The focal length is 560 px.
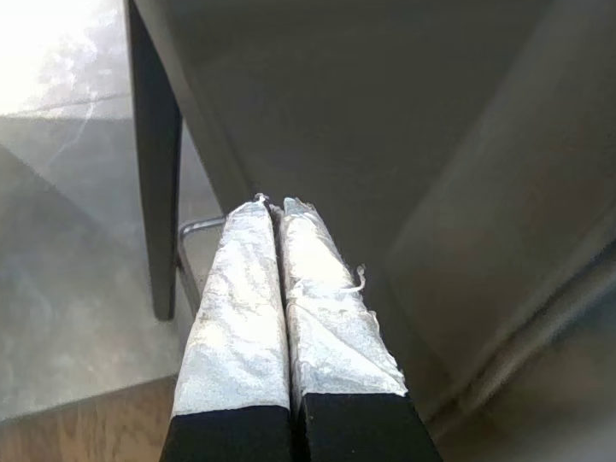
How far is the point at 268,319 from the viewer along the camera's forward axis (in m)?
0.100

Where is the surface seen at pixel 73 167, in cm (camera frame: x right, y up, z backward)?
(-42.9, 11.7, -97.0)

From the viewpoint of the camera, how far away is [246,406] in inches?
3.27

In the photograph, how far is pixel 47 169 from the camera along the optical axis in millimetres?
958

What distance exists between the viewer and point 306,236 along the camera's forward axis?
0.117 metres

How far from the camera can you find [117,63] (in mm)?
1171

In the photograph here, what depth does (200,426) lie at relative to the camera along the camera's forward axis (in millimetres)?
79

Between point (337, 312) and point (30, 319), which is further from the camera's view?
point (30, 319)

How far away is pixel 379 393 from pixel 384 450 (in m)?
0.010

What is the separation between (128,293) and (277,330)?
2.584 feet

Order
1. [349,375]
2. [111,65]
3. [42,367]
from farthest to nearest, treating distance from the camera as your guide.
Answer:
1. [111,65]
2. [42,367]
3. [349,375]

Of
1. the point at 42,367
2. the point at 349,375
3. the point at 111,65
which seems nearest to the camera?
the point at 349,375

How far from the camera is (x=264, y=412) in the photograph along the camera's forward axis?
0.082 metres

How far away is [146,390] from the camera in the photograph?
743 millimetres

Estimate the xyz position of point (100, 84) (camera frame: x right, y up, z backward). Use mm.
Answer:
(-432, 308, -1117)

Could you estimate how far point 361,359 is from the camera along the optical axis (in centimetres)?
9.2

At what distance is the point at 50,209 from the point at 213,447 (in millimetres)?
936

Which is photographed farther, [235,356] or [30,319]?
[30,319]

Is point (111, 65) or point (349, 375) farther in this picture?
point (111, 65)

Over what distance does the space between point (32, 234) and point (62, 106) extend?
1.064ft

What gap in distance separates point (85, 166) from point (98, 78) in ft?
0.832

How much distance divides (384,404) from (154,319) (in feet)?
2.548

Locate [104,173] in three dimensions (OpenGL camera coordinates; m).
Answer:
(-0.369, 0.105, -0.973)
